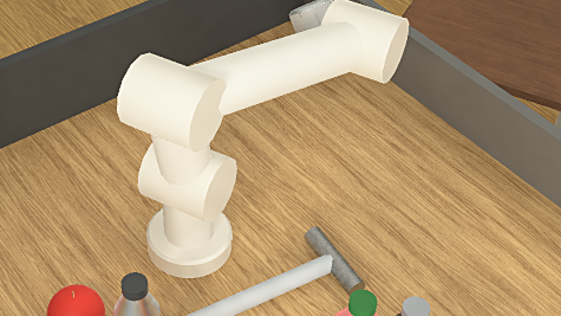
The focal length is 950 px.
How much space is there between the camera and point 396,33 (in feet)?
4.005

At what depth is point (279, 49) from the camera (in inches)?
45.46

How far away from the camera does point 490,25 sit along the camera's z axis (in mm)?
2153

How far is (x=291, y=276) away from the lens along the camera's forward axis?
125.0cm

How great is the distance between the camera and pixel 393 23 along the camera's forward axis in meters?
1.225

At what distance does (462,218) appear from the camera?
137.6 cm

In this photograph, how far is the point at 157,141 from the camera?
1.109 m
